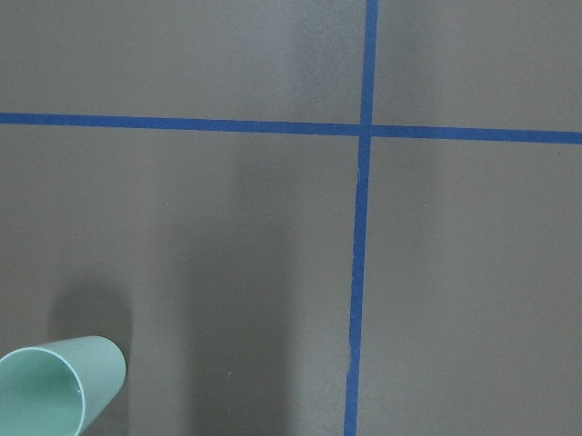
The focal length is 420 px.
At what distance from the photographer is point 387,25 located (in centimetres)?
36.8

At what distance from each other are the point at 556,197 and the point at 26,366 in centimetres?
44.8

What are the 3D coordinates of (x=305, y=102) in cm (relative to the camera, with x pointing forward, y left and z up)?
(36.9, -1.2, 10.1)

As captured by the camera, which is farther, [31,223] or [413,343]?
[31,223]

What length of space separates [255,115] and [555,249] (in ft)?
0.92

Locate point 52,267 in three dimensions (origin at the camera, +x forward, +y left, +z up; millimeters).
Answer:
(376, 214, -46)

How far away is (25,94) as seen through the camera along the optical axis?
38.5 centimetres

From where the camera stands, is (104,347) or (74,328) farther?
(74,328)

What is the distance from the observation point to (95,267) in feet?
1.23

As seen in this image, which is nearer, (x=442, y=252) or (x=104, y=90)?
(x=442, y=252)

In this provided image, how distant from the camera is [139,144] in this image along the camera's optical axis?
1.234 ft

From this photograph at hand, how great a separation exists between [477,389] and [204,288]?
9.71 inches

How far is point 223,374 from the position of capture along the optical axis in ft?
1.19

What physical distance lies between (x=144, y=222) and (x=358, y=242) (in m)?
0.19

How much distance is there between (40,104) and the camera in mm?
383

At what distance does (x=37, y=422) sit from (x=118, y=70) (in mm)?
300

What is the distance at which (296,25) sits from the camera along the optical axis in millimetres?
372

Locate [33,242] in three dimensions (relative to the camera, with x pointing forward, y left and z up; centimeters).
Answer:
(37.8, 23.3, -2.3)

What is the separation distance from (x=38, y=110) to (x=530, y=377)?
0.49 metres

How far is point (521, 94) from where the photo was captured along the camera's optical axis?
35.8 cm

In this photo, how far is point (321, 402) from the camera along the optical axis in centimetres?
35.7
